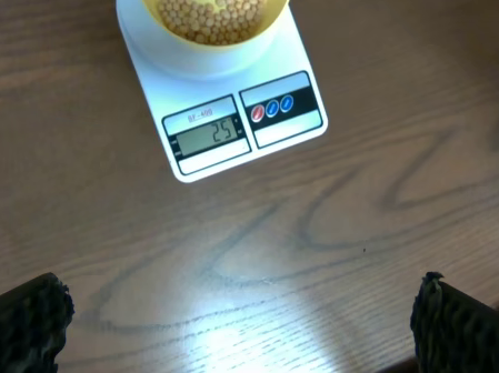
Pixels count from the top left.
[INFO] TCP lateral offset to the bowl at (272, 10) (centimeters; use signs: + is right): +2.2
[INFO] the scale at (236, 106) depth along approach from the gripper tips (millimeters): 252
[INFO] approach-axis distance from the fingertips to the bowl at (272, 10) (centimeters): 25.2
